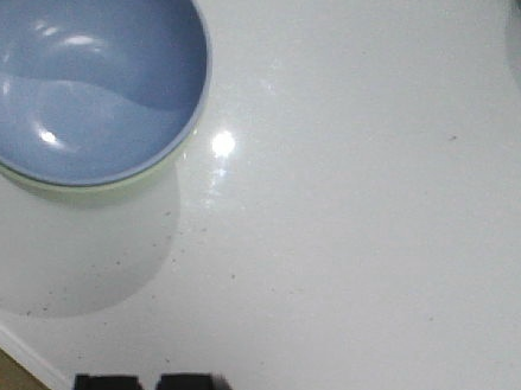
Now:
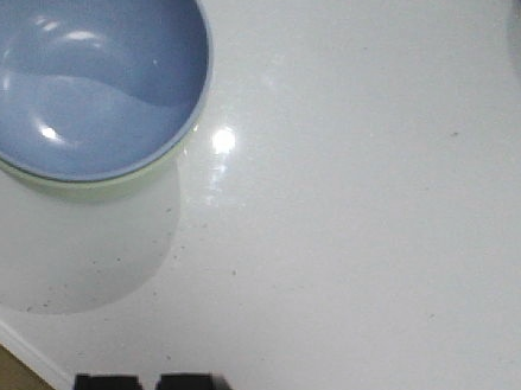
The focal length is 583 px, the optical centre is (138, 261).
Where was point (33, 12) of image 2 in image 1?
[33, 17]
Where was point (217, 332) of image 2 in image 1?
[216, 335]
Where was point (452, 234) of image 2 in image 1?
[451, 237]
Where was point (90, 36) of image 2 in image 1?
[90, 40]
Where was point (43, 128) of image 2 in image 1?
[42, 132]
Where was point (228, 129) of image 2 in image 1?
[227, 133]
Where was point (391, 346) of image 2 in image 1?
[389, 350]
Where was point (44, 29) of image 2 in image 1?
[44, 33]
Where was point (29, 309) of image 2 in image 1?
[28, 313]
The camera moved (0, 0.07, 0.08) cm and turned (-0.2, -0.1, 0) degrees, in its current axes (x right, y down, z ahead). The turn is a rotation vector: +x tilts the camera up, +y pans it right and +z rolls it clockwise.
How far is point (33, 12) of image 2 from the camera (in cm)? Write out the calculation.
In image 1: (33, 17)
Lens distortion: small
Without the rotation = (33, 17) rotated by (0.2, 0.1, 0) degrees = (34, 15)
Disparity in y = 15 − 12 = 3 px, too small to triangulate
Depth ≈ 33.1 cm
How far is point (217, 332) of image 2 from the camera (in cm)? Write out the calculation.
In image 1: (216, 335)
Lens distortion: small
Without the rotation = (216, 335) rotated by (0.2, 0.1, 0) degrees = (217, 333)
Disparity in y = 333 − 332 = 1 px, too small to triangulate
Depth ≈ 32.1 cm
